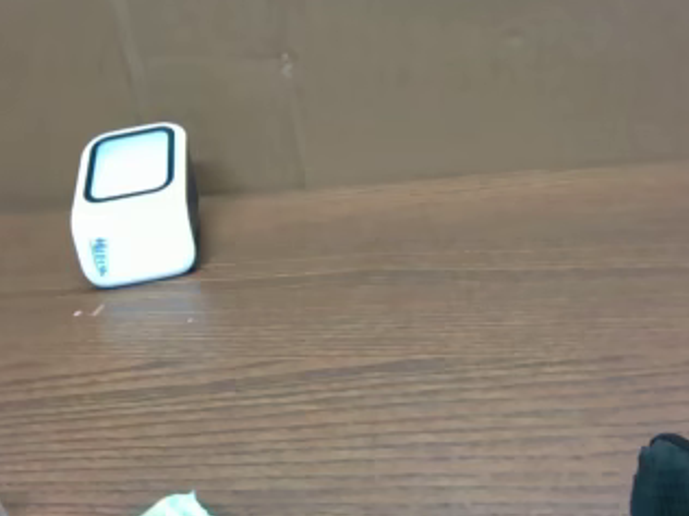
Input: Which of the two, the spot at pixel (489, 220) or the spot at pixel (661, 403), is further from the camera?
A) the spot at pixel (489, 220) B) the spot at pixel (661, 403)
Output: A) the spot at pixel (489, 220)
Input: The spot at pixel (123, 395) is how far from the camera?
A) 20.0 cm B) 42.2 cm
Output: B) 42.2 cm
Input: Which one is farther, camera-wise: the spot at pixel (644, 486) or the spot at pixel (223, 72)?
A) the spot at pixel (223, 72) B) the spot at pixel (644, 486)
Output: A) the spot at pixel (223, 72)
